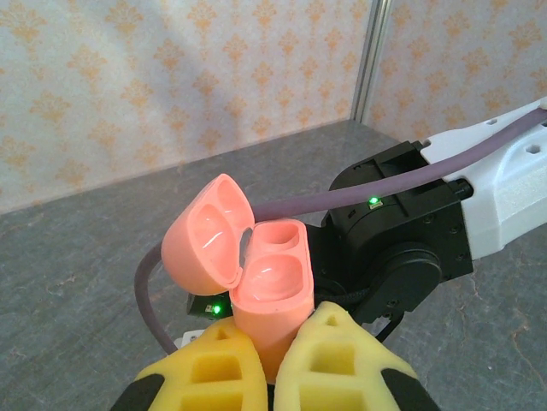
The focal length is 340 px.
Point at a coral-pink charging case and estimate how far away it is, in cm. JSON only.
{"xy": [272, 288], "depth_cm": 8.6}
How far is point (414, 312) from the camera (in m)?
0.453
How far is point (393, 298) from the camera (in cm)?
17.9
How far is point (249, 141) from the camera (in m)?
0.838
